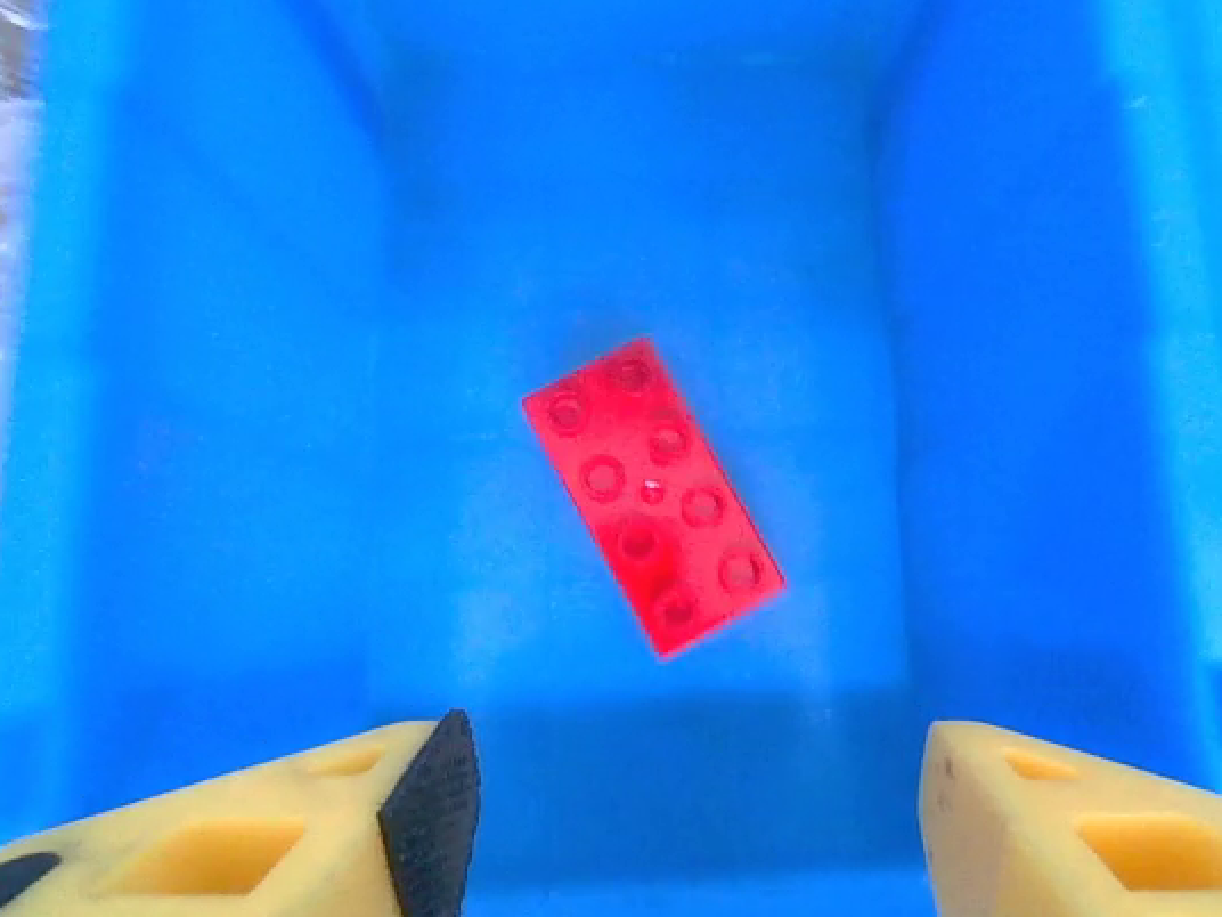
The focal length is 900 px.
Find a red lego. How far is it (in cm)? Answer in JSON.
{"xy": [685, 553], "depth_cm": 19.3}
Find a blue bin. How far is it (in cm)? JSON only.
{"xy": [983, 199], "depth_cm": 16.1}
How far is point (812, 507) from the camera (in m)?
0.214
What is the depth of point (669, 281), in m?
0.224
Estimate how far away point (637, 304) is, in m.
0.222
